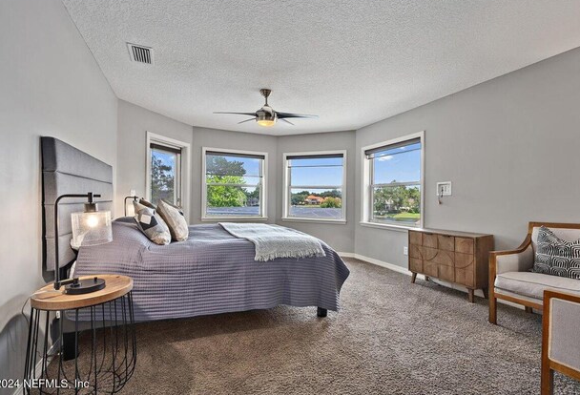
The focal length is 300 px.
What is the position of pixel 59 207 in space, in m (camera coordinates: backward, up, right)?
(-1.85, -0.06, -1.44)

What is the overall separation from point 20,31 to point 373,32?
231cm

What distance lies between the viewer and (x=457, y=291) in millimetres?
3612

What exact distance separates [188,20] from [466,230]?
3681 millimetres

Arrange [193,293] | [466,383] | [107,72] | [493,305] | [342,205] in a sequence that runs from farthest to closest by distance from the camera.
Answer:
[342,205] > [107,72] > [493,305] > [193,293] > [466,383]

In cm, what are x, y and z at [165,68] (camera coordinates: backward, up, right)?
(-307, 135, -130)

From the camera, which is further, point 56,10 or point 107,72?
point 107,72

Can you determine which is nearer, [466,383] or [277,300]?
[466,383]

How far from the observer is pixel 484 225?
3.43 m

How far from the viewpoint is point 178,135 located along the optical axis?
509 cm

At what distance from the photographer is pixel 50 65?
1.91 m

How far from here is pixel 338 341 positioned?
2.29 meters

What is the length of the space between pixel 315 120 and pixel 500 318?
3615 mm

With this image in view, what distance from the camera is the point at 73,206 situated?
214 cm

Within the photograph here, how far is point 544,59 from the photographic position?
2859mm

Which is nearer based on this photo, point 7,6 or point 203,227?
point 7,6

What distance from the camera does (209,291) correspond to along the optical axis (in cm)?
228

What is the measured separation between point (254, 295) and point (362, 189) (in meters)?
3.57

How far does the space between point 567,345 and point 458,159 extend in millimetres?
2651

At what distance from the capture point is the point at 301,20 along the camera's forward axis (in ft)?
7.32

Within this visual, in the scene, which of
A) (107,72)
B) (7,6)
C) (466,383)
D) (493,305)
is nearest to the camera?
(7,6)

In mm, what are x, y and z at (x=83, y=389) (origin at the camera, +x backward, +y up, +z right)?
(-1696, -1091, -1173)

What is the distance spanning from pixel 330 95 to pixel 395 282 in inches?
102
